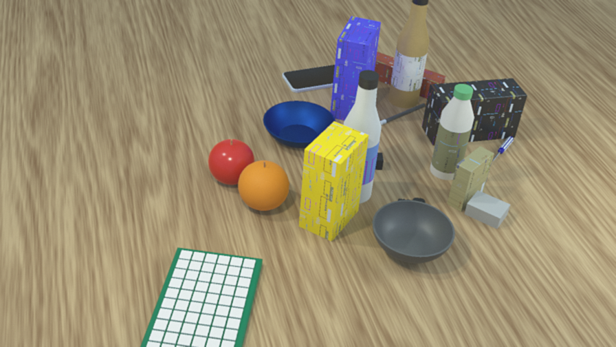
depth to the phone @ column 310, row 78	1.51m
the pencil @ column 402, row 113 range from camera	1.44m
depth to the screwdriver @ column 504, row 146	1.37m
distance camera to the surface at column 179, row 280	1.05m
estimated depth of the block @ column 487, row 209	1.20m
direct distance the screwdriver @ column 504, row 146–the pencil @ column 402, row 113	0.20m
